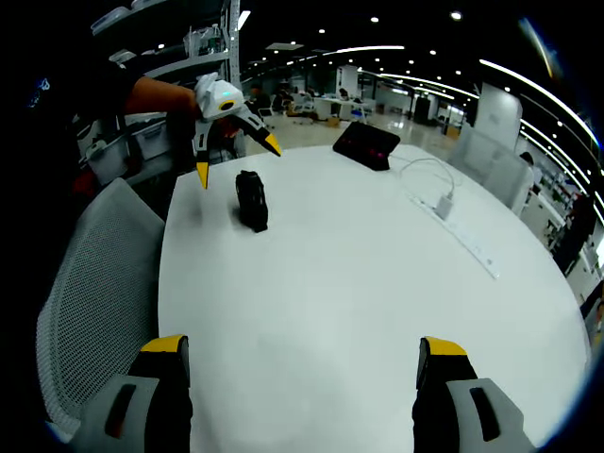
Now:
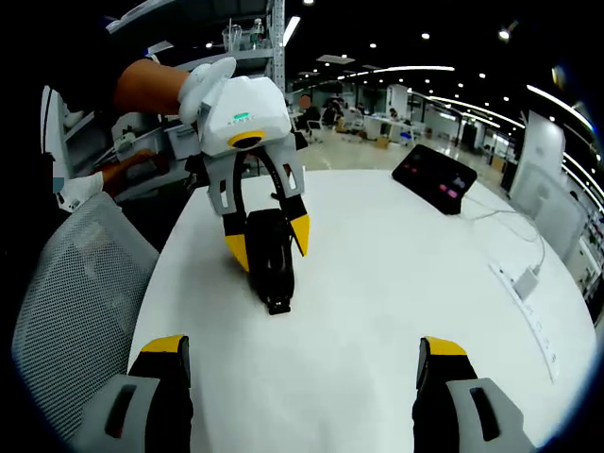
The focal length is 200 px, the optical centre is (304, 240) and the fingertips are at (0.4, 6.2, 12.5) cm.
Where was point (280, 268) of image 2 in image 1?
[259, 201]
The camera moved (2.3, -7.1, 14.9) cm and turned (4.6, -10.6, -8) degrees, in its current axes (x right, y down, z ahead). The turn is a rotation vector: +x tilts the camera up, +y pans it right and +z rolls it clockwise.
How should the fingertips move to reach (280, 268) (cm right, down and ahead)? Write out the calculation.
Same point in image 1: (259, 201)
Lens distortion: small
Without the rotation = (259, 201) rotated by (-4.6, 10.6, 8) degrees = (301, 215)
Disparity in y = 215 − 268 = -53 px
Pixels from centre = 215 − 240 = -25 px
Depth = (focal length × move down − pixels from centre × move ahead) / disparity = (200 × (-7.1) − (-25) × 14.9) / (-53) = (-1420 − (-372.5)) / (-53) = -1047.5 / (-53) = 19.8 cm
Right of the camera = (x − centre x) × depth / focal length = (280 − 304) × 19.8 / 200 = -2.4 cm
Down from the camera = (y − centre y) × depth / focal length = (268 − 240) × 19.8 / 200 = 2.8 cm
From the fingertips = (right, down, depth) − fingertips = (-2.4, 2.8, 19.8) − (0.4, 6.2, 12.5) = (-2.8, -3.4, 7.3) cm
Is that point where the fingertips would close? no
